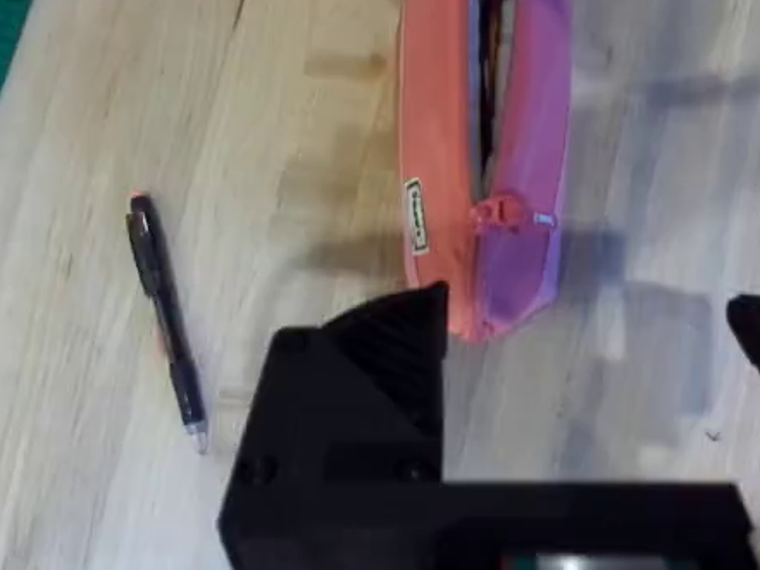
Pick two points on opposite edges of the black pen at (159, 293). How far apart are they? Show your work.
Actual size ≈ 14.3 cm
Opposite edges: (136, 196), (198, 450)
Size in the image = √((198 - 136)² + (450 - 196)²) = 261 px
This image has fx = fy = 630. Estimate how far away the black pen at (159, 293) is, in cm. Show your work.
Depth = focal length × actual size / size in the image = 630 × 14.3 / 261 = 34.5 cm
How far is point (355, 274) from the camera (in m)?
0.35
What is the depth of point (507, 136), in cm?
26.6
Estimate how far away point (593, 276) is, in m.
0.35
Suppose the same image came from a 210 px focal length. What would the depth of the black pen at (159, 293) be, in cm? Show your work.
Depth = focal length × actual size / size in the image = 210 × 14.3 / 261 = 11.5 cm
